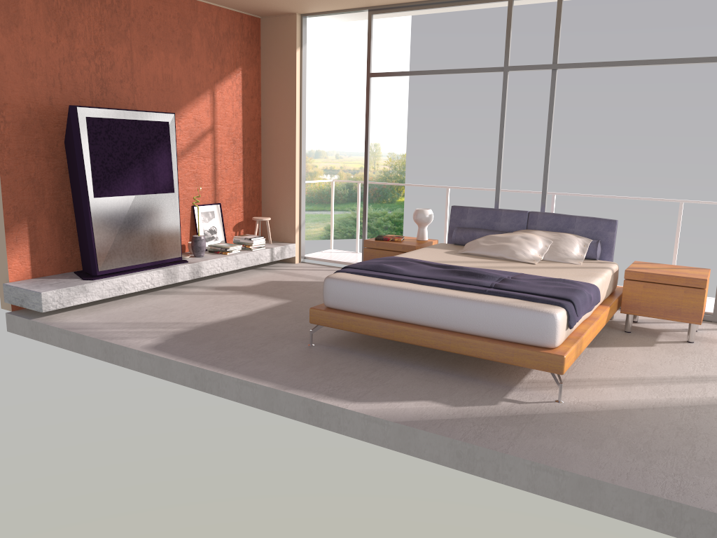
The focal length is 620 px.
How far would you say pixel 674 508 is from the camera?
112 inches

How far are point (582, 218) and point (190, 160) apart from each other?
14.4 ft

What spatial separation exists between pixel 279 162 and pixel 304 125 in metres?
0.57

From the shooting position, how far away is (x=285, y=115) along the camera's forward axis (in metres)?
8.02

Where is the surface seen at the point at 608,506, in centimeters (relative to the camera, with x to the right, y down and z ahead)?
(121, 115, 300)

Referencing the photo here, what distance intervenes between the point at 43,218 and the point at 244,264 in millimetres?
2302

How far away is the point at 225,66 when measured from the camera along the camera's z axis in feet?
24.8

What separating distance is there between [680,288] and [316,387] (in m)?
3.21

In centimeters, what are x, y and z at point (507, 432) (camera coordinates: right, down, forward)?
(84, 92, 349)

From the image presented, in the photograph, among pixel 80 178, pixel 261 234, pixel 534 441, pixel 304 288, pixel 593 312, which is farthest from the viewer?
pixel 261 234

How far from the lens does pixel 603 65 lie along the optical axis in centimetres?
605

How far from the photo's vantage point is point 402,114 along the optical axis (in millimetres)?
26185

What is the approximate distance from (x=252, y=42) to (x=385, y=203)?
1896 centimetres

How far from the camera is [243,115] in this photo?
7.93 meters

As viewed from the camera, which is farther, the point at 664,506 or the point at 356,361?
the point at 356,361

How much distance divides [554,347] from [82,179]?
14.2 feet

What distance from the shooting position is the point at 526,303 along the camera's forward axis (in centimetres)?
410

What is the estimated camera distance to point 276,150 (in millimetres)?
8180

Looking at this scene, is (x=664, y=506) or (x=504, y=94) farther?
(x=504, y=94)

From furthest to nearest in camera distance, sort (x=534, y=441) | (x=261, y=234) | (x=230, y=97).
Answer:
(x=261, y=234), (x=230, y=97), (x=534, y=441)

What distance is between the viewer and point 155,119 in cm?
629

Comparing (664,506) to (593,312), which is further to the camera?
(593,312)

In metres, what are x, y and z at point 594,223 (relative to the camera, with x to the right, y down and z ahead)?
(2.25, -0.43, 5.91)
